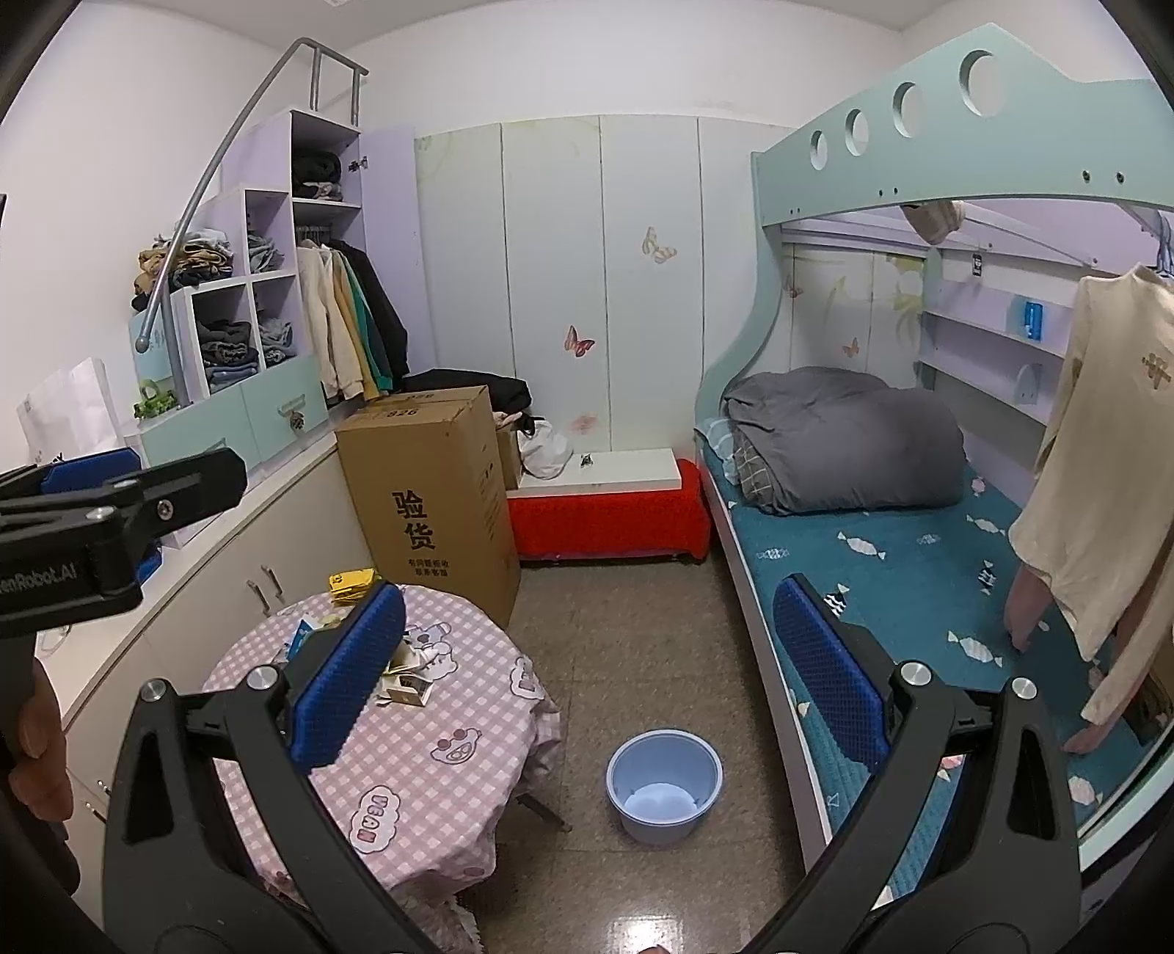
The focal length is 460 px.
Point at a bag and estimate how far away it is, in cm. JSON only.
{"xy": [544, 452], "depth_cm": 178.6}
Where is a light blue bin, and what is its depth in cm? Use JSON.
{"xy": [666, 773], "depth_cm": 91.4}
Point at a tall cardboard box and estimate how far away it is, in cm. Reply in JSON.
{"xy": [422, 465], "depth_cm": 128.8}
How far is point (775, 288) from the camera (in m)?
1.680
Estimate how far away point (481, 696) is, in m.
0.525
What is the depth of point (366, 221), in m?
1.554
